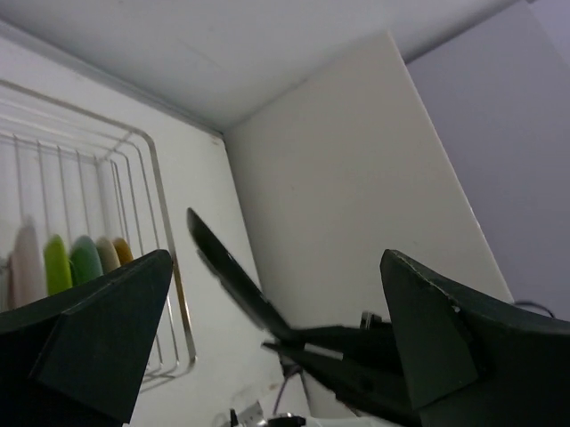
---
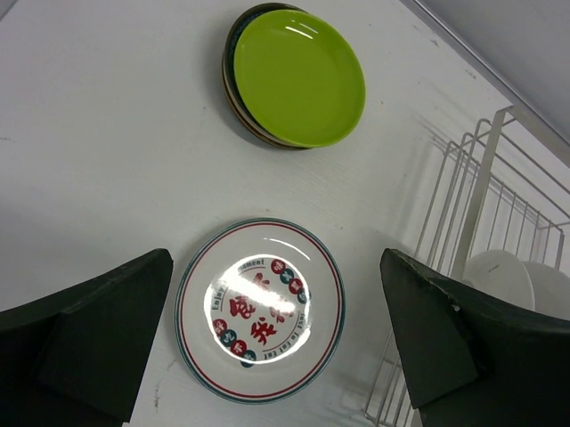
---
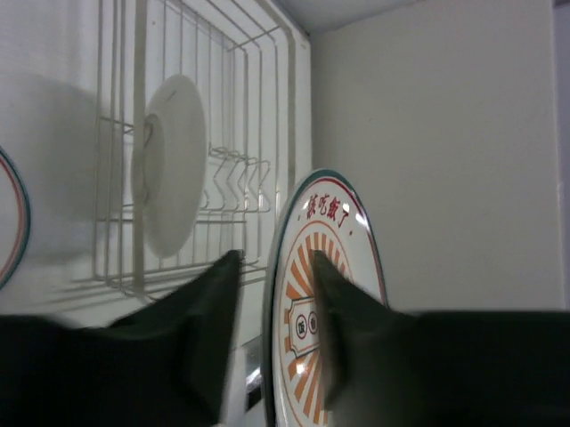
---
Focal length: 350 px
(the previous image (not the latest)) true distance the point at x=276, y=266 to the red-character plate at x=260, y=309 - 46 mm.
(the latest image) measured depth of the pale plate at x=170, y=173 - 295 mm.
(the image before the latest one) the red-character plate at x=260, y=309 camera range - 349 mm.
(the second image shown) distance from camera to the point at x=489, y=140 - 383 mm.
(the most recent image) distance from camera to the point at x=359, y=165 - 915 mm.
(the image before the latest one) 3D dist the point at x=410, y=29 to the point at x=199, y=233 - 414 mm.
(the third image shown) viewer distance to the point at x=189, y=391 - 74 mm.
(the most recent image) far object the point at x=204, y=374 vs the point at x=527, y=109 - The point at x=527, y=109.
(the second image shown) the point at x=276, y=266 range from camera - 362 mm.
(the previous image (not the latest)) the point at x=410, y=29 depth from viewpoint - 492 mm.
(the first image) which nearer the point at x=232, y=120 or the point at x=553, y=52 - The point at x=553, y=52.
